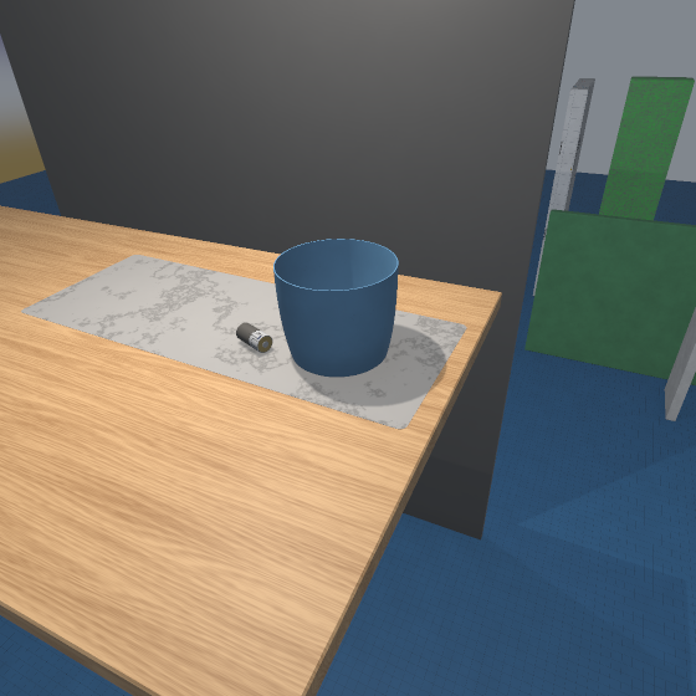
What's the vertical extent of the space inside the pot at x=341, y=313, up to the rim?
12.3 cm

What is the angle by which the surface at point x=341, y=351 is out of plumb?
7°

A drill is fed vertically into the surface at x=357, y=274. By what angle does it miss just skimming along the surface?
3°

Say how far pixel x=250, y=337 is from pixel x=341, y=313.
16.6 cm

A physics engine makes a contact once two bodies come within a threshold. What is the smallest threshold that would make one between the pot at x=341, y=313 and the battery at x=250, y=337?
2.2 cm

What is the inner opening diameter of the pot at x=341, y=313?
15.1 cm

